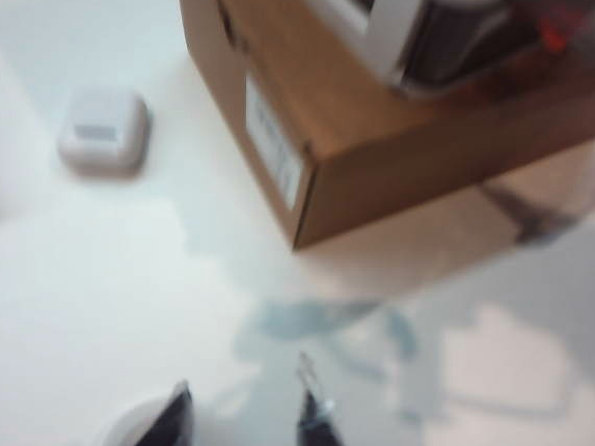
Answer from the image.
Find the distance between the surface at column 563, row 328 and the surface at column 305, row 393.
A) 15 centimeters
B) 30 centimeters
A
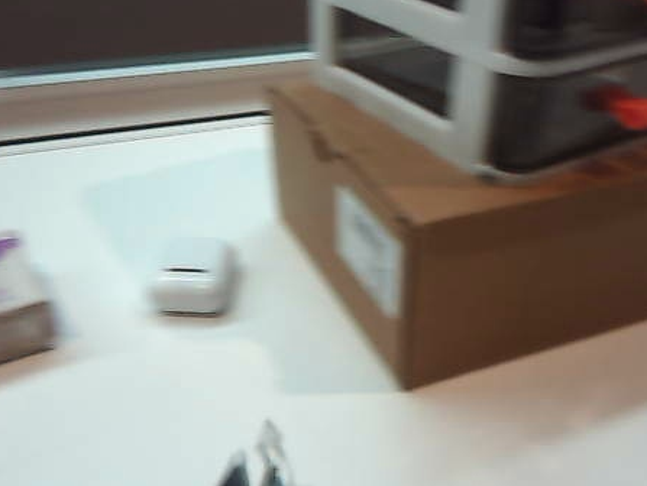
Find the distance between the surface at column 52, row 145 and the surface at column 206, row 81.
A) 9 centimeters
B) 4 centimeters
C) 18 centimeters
C
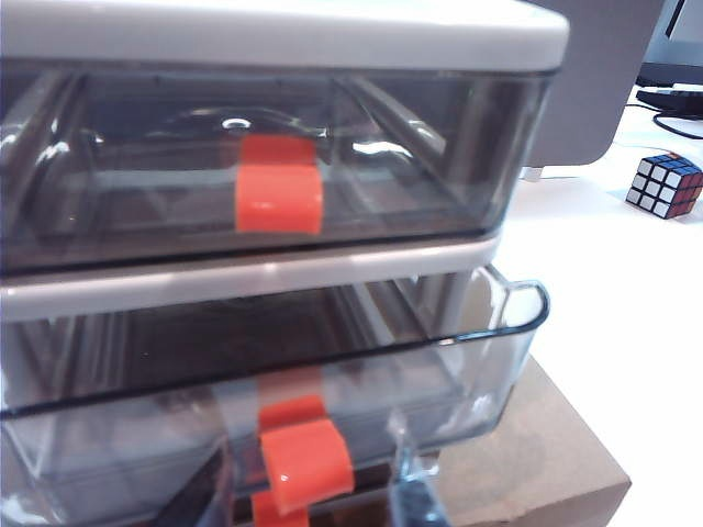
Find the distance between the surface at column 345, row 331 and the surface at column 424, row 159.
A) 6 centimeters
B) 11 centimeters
A
